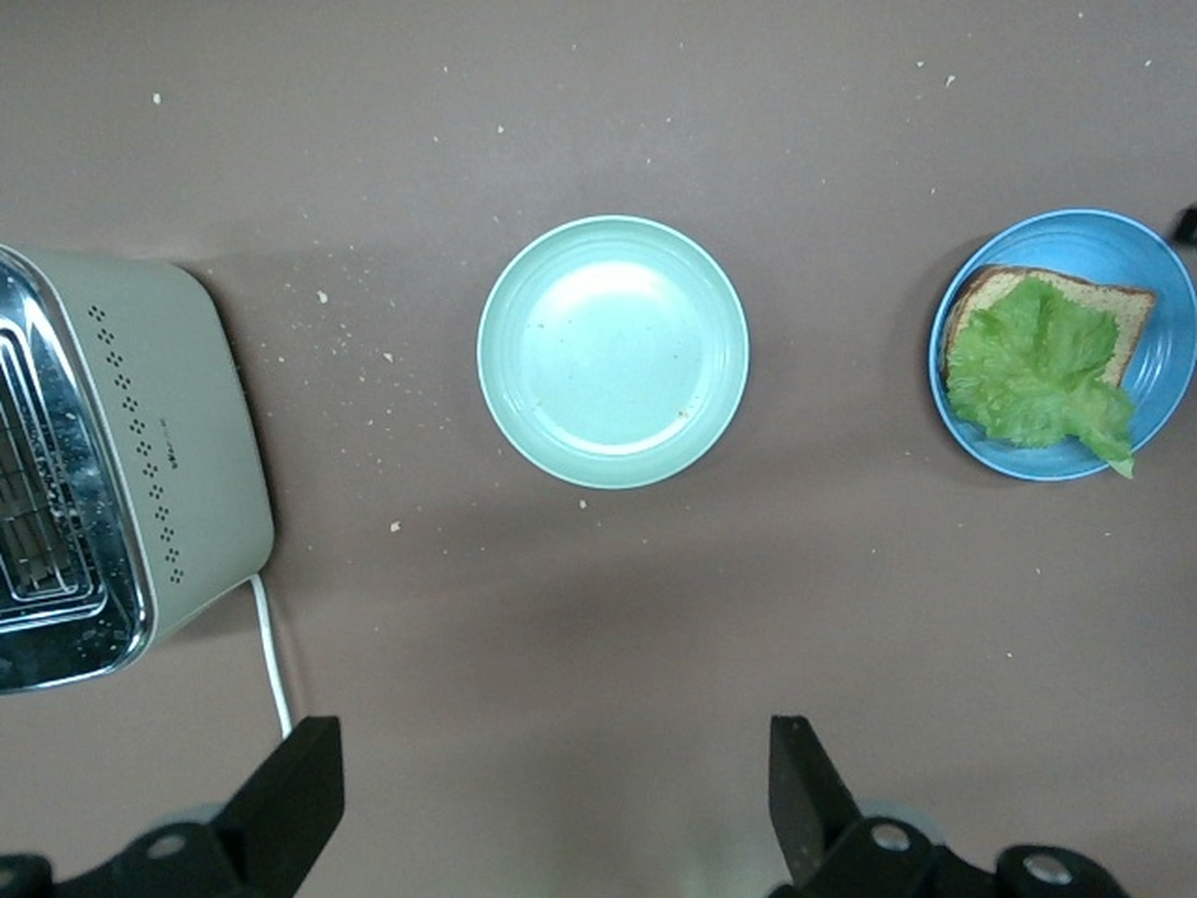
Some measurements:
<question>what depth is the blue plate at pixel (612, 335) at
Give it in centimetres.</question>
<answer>About 54.3 cm from the camera.</answer>
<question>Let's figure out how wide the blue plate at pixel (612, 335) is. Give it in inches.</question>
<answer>I'd estimate 7.8 in.</answer>
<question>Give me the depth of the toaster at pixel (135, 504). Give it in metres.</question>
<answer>Its depth is about 0.401 m.</answer>
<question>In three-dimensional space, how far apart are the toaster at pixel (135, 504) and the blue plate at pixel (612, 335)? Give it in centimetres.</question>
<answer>32.5 cm</answer>
